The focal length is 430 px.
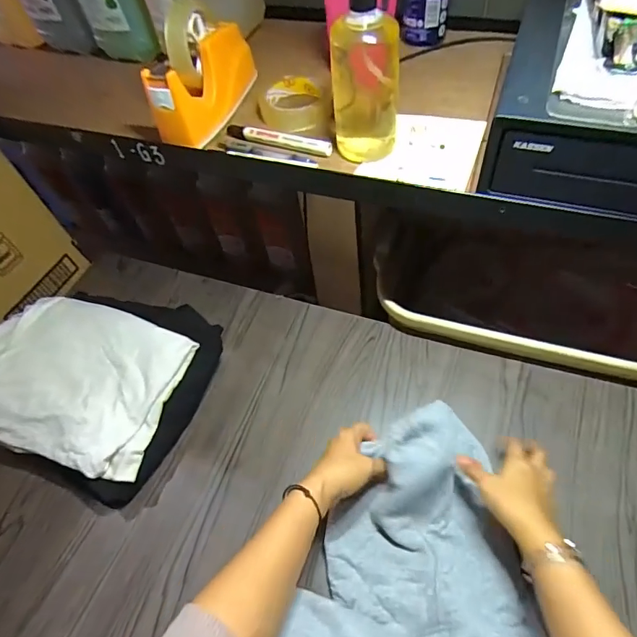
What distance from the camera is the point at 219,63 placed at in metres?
0.56

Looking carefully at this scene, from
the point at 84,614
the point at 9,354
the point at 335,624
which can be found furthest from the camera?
the point at 9,354

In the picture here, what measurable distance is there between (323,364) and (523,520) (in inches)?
14.01

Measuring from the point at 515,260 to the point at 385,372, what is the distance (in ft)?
1.08

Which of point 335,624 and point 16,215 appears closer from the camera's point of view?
point 335,624

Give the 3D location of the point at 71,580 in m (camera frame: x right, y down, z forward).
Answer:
(-0.306, 0.327, 0.540)

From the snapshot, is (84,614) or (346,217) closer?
(84,614)

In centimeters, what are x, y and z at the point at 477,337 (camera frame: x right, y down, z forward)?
(24.5, 2.9, 65.1)

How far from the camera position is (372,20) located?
1.395 feet

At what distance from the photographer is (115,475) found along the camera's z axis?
564 millimetres

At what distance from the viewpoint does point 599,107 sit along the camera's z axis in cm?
35.6

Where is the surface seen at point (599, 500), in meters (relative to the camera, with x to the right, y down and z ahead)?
(0.351, 0.228, 0.516)

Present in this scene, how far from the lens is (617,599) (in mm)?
457

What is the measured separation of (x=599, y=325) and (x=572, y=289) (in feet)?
0.24

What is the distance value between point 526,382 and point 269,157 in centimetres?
47.3

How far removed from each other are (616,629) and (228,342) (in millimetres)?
599

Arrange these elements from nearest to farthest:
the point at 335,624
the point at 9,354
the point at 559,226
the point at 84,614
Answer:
1. the point at 335,624
2. the point at 84,614
3. the point at 9,354
4. the point at 559,226

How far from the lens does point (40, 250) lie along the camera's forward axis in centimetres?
76.9

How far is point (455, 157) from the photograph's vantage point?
0.50m

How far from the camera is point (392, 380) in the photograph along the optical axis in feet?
2.12

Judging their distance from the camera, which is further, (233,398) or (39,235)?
(39,235)

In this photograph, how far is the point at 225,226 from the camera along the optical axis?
1022 mm

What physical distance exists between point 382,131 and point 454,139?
0.09 meters
